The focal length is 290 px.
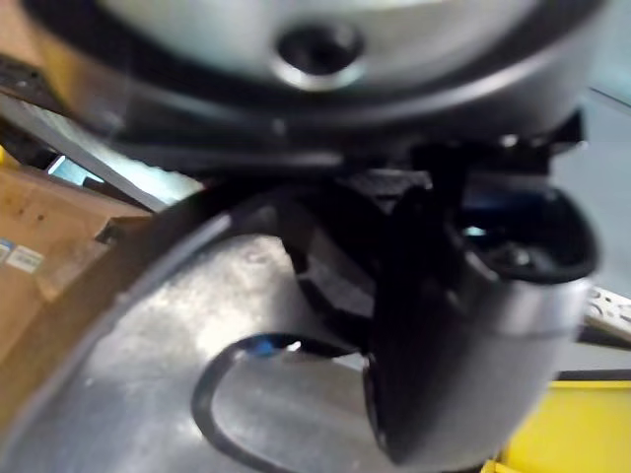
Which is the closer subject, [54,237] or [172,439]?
[172,439]

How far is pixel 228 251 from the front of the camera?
0.235ft

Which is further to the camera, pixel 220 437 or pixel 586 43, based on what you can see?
pixel 220 437

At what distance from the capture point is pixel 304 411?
9.7cm

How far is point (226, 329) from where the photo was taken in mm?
83

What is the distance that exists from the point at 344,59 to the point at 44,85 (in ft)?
1.665

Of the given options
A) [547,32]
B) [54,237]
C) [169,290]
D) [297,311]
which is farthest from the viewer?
[54,237]

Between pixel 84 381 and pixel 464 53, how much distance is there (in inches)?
3.69

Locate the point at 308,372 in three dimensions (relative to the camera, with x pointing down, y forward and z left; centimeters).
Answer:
(3.8, 9.4, 0.6)

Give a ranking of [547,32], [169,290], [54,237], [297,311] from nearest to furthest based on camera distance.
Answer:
1. [547,32]
2. [169,290]
3. [297,311]
4. [54,237]

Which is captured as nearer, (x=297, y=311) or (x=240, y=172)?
(x=240, y=172)

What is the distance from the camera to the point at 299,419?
0.321 ft

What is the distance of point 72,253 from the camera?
43.5cm

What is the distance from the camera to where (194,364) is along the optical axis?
81 millimetres

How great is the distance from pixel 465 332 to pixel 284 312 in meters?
0.052

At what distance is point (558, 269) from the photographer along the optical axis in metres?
0.047

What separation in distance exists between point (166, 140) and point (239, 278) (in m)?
0.037

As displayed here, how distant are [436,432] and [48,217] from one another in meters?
0.614

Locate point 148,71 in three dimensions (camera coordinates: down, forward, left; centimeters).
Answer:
(-2.9, 4.7, 2.8)

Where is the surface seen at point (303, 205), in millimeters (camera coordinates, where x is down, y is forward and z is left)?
(-12, 73, 6)

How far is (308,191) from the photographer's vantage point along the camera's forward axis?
71 mm

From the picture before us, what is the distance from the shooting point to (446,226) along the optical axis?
5.3 cm

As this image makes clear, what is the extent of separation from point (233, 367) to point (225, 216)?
0.050 metres
